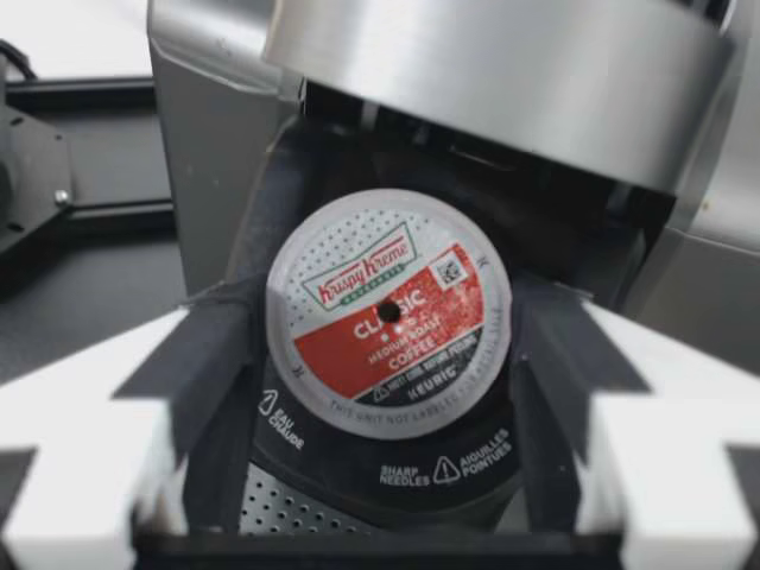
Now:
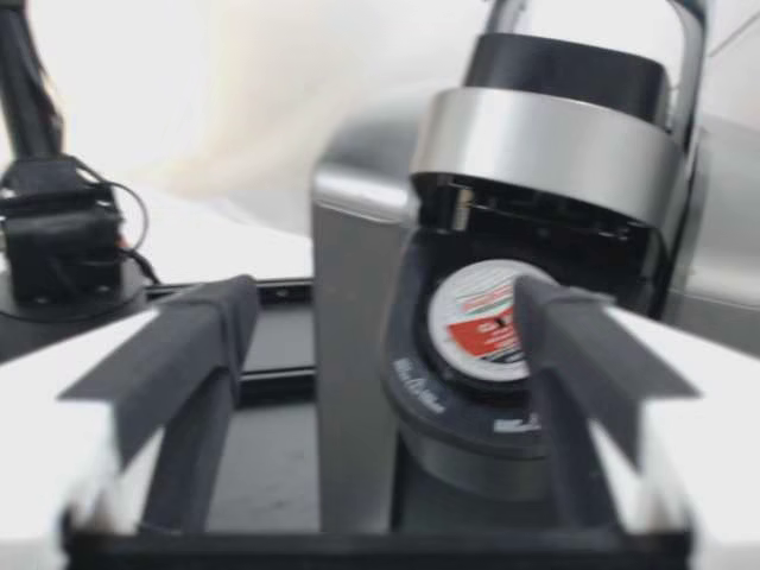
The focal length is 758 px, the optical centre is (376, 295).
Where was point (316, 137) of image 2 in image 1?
out of view
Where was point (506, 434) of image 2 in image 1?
[395, 488]
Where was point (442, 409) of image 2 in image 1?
[303, 442]
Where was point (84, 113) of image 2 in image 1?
out of view
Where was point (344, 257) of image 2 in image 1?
[202, 129]
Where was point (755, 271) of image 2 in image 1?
out of view
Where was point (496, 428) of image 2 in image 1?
[382, 478]
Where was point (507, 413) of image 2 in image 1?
[400, 456]
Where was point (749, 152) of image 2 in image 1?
out of view
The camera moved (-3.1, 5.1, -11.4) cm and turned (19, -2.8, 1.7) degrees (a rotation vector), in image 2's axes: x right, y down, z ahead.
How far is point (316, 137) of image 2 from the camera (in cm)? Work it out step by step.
Match in image 1: out of view, so can't triangulate
Estimated depth ~ 88.0 cm
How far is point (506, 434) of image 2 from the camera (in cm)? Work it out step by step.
Match in image 1: (395, 488)
Lens distortion: small
Corrected for the turn = (395, 488) rotated by (-19, 2.8, -1.7) degrees = (449, 792)
Shift in y = 792 - 434 = 358 px
Pixels from centre = 792 - 295 = 497 px
Depth = (focal length * move down - pixels from centre * move ahead) / shift = (758 * 5.1 - 497 * (-11.4)) / 358 = (3865.8 - (-5665.8)) / 358 = 9531.6 / 358 = 26.6 cm
